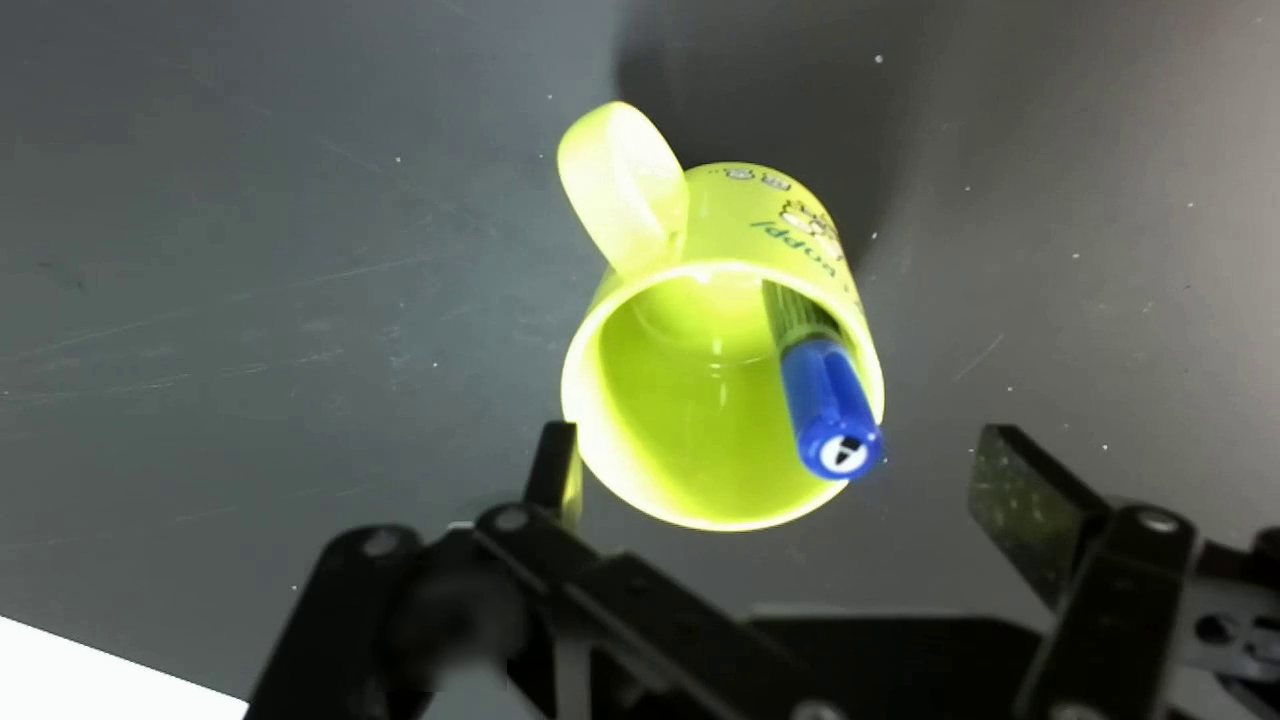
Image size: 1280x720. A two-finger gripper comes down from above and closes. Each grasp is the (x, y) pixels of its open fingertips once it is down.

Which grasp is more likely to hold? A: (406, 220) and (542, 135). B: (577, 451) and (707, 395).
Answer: B

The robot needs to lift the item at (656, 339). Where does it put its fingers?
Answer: [[531, 302], [910, 324]]

